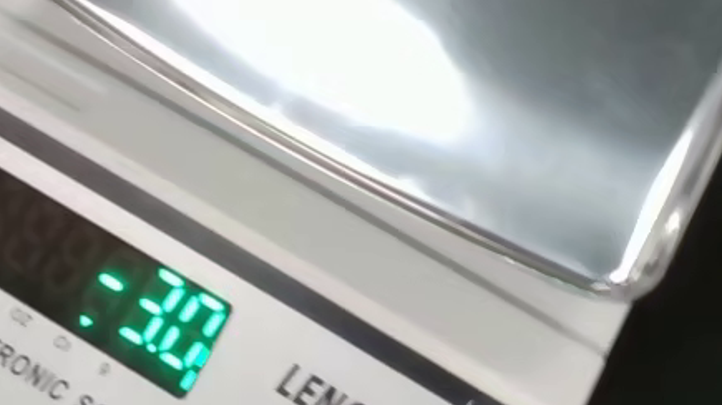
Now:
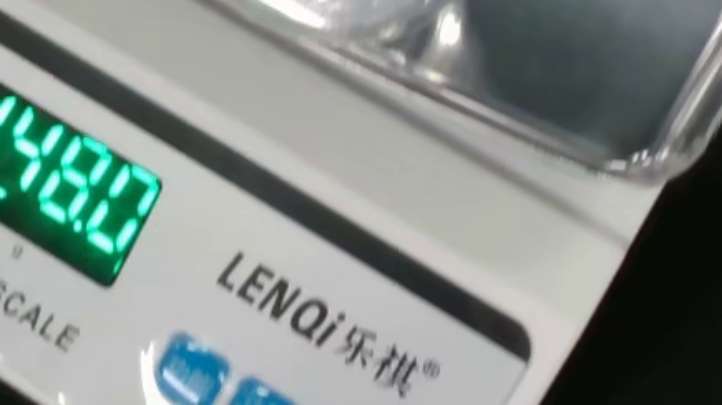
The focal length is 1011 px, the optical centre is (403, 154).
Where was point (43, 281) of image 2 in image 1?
[125, 394]
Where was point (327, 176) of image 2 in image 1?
[368, 301]
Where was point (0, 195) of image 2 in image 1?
[86, 322]
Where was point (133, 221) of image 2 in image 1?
[199, 342]
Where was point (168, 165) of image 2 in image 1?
[235, 291]
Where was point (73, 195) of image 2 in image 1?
[148, 320]
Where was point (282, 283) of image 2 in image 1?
[331, 390]
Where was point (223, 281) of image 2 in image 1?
[280, 389]
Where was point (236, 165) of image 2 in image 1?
[292, 292]
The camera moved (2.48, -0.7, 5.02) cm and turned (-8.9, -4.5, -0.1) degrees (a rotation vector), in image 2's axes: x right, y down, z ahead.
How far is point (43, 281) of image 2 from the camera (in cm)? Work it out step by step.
Same point in image 1: (125, 394)
Lens distortion: small
Corrected for the turn = (125, 394) rotated by (8.9, 4.5, 0.1) degrees = (214, 230)
Shift in x = 214 - 43 = 171 px
Pixels from centre = 214 - 403 = -189 px
Depth = (focal length * move right - pixels from centre * move ahead) / shift = (1011 * 2.48 - (-189) * 5.02) / 171 = (2507.28 - (-948.78)) / 171 = 3456.06 / 171 = 20.2 cm
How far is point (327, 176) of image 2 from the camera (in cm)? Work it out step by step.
Same point in image 1: (368, 301)
Lens distortion: small
Corrected for the turn = (368, 301) rotated by (8.9, 4.5, 0.1) degrees = (447, 143)
Shift in x = 447 - 327 = 120 px
Pixels from centre = 447 - 403 = 44 px
Depth = (focal length * move right - pixels from centre * move ahead) / shift = (1011 * 2.48 - 44 * 5.02) / 120 = (2507.28 - 220.88) / 120 = 2286.4 / 120 = 19.1 cm
